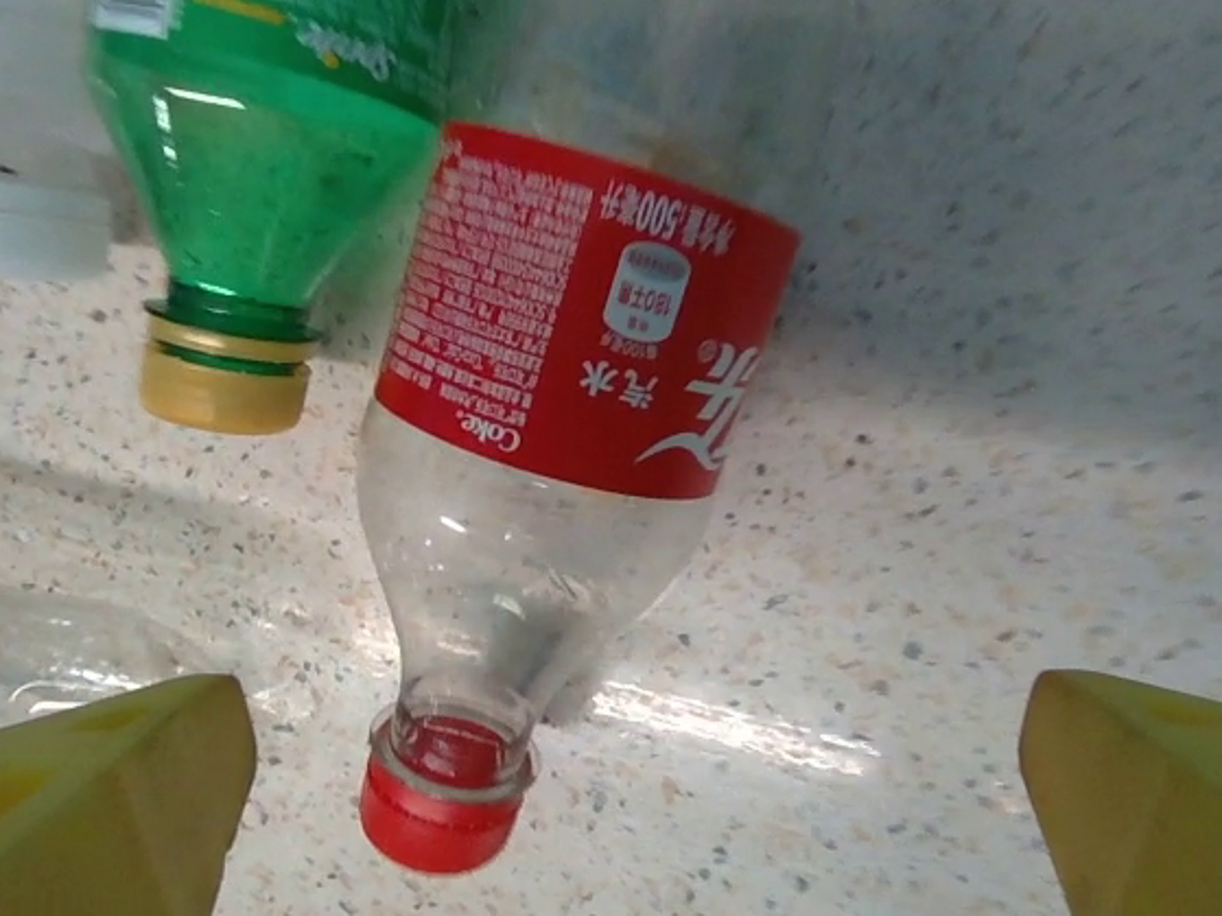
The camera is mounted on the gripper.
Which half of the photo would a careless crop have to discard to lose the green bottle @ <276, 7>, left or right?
Left.
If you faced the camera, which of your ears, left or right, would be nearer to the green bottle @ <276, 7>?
Right.
